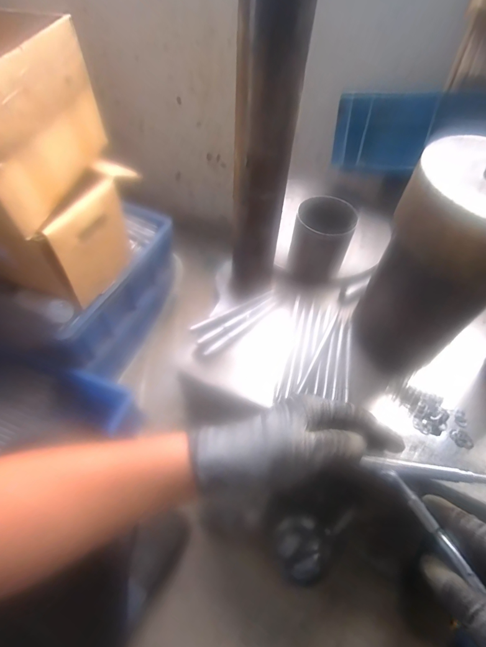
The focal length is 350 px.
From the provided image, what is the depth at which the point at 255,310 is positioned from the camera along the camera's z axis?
515mm

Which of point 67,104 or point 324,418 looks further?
point 67,104

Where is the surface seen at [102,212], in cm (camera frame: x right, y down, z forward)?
(-24.0, -19.0, 59.1)

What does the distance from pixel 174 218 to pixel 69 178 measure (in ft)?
2.154

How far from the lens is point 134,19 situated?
0.873 meters

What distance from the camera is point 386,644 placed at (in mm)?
647

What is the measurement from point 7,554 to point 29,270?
1.681ft

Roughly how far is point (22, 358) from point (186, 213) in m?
0.713

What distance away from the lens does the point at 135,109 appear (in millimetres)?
1026

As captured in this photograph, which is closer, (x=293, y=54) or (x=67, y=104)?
(x=293, y=54)

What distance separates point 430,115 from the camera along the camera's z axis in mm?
539

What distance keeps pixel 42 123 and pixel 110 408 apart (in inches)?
23.99

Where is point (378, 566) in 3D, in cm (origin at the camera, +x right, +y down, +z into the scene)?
(27.4, 49.1, 69.7)

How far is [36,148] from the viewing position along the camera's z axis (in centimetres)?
49.9

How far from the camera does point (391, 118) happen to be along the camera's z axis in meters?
0.562

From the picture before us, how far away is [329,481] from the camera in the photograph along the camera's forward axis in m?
0.733

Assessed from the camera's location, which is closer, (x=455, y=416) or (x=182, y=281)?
(x=455, y=416)

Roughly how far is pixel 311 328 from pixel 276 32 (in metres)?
0.337

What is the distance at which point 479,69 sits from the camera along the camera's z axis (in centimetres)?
51.7

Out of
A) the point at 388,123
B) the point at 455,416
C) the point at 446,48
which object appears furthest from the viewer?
the point at 446,48

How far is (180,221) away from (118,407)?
693 mm

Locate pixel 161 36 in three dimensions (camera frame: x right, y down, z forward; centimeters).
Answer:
(-20.8, -72.9, 87.8)

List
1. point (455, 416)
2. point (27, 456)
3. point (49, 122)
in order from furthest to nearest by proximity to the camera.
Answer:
point (49, 122), point (455, 416), point (27, 456)
